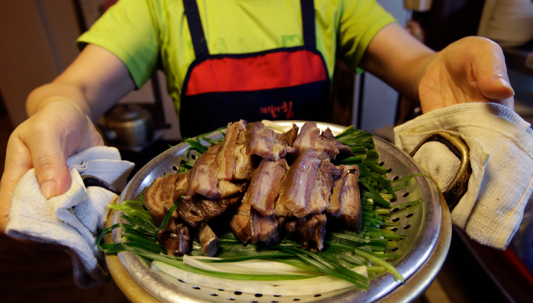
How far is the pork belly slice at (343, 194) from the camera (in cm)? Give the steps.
Edges: (349, 165), (349, 229)
Physical size ≈ 7.3 cm
Apparent size = 229 - 165 = 64 px
Focal length ≈ 350 px
Depth = focal length × physical size / apparent size = 350 × 7.3 / 64 = 39.9 cm
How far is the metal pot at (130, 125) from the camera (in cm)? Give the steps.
Edges: (100, 126), (153, 126)
Physical size ≈ 16.2 cm
Apparent size = 153 - 100 = 53 px
Depth = focal length × physical size / apparent size = 350 × 16.2 / 53 = 107.0 cm
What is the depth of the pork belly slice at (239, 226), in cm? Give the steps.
Edges: (242, 203), (243, 244)
Physical size ≈ 4.7 cm
Apparent size = √((243 - 242)² + (244 - 203)²) = 41 px
Depth = focal length × physical size / apparent size = 350 × 4.7 / 41 = 40.1 cm
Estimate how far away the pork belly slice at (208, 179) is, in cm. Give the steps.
Edges: (187, 190), (241, 191)
Physical size ≈ 6.1 cm
Apparent size = √((241 - 187)² + (191 - 190)²) = 54 px
Depth = focal length × physical size / apparent size = 350 × 6.1 / 54 = 39.5 cm
